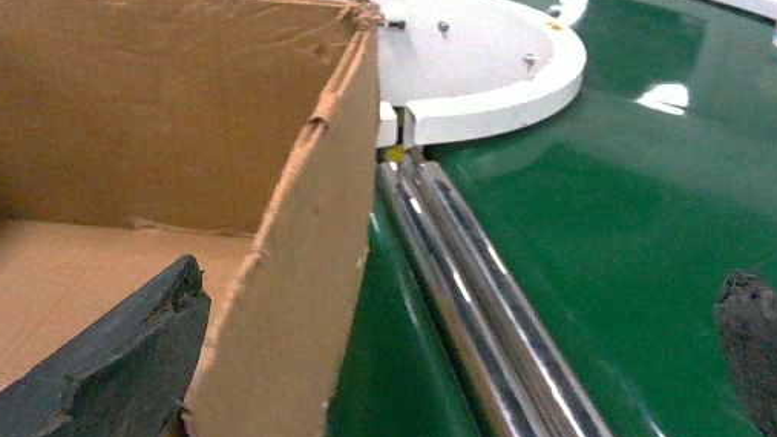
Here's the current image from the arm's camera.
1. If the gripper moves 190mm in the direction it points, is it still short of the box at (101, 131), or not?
yes
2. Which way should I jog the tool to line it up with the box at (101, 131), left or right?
left
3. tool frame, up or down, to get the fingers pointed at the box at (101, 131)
down
